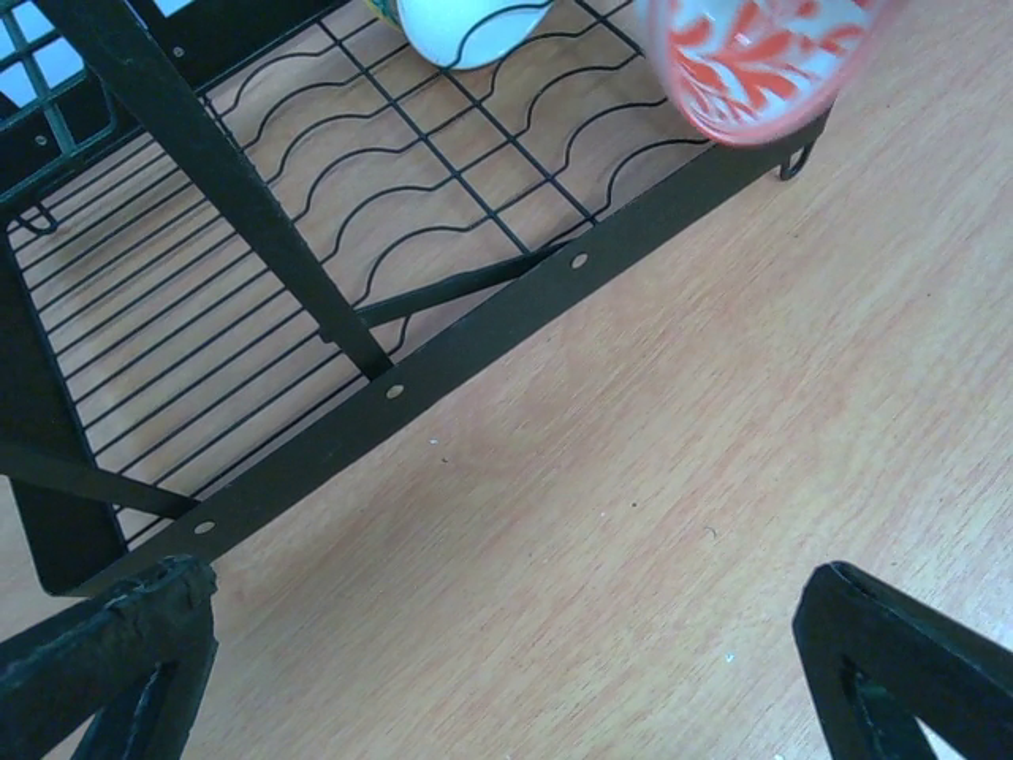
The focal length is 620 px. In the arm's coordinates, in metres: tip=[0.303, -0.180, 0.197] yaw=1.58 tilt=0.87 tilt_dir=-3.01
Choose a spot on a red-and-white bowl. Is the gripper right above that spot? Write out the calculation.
Red-and-white bowl: pixel (751, 70)
Spot straight below the gripper: (574, 626)
Offset right in the image ≈ 0.084 m
Offset up in the image ≈ 0.204 m
Image right, in the arm's axes = (cos(yaw), sin(yaw)) = (cos(1.58), sin(1.58)) = (-0.009, 1.000)
Image up, in the arm's axes = (-sin(yaw), cos(yaw)) = (-1.000, -0.009)
Move = offset right * image right + offset up * image up = 0.084 * (-0.009, 1.000) + 0.204 * (-1.000, -0.009) = (-0.205, 0.082) m
Target = tip + move = (0.303, -0.180) + (-0.205, 0.082) = (0.098, -0.098) m
Distance to move = sqrt((-0.205)^2 + 0.082^2) = 0.221 m
Lined up (within 0.02 m)? 0.221 >= 0.02, so no
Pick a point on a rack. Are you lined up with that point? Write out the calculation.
Rack: pixel (250, 281)
Spot straight below the gripper: (574, 626)
Offset right in the image ≈ -0.181 m
Offset up in the image ≈ 0.187 m
Image right, in the arm's axes = (cos(yaw), sin(yaw)) = (cos(1.58), sin(1.58)) = (-0.009, 1.000)
Image up, in the arm's axes = (-sin(yaw), cos(yaw)) = (-1.000, -0.009)
Move = offset right * image right + offset up * image up = -0.181 * (-0.009, 1.000) + 0.187 * (-1.000, -0.009) = (-0.185, -0.183) m
Target = tip + move = (0.303, -0.180) + (-0.185, -0.183) = (0.118, -0.363) m
Distance to move = sqrt((-0.185)^2 + (-0.183)^2) = 0.260 m
Lined up (within 0.02 m)? 0.260 >= 0.02, so no
